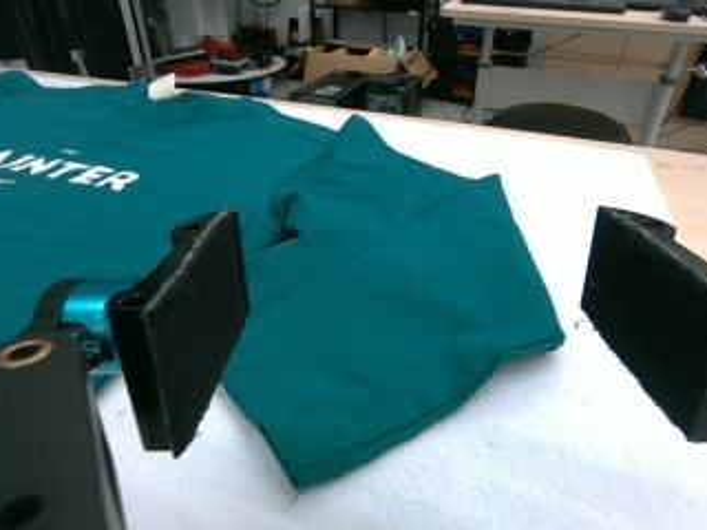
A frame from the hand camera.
> Is it the case that point (x=164, y=407) lies farther from the camera than point (x=496, y=76)?
No.
> Point (x=591, y=334) closer than 43 centimetres to the lens?
Yes.
> Say the depth of point (x=164, y=195). Give it in cm. A rough figure will do.
29 centimetres.
